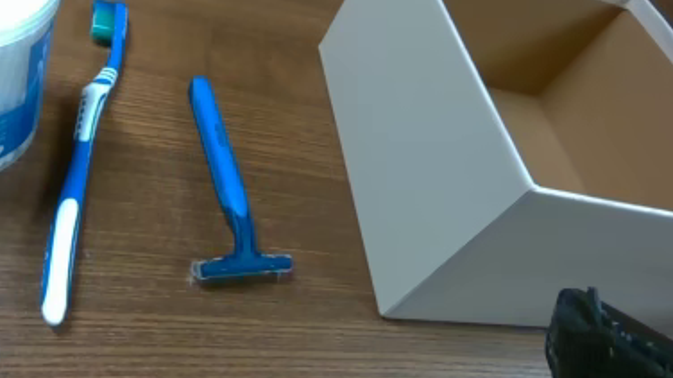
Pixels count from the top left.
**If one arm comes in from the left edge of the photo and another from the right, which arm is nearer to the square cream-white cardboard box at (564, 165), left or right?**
right

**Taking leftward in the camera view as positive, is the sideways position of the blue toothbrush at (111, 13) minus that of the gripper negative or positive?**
positive

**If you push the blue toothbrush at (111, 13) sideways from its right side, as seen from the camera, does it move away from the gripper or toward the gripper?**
away from the gripper

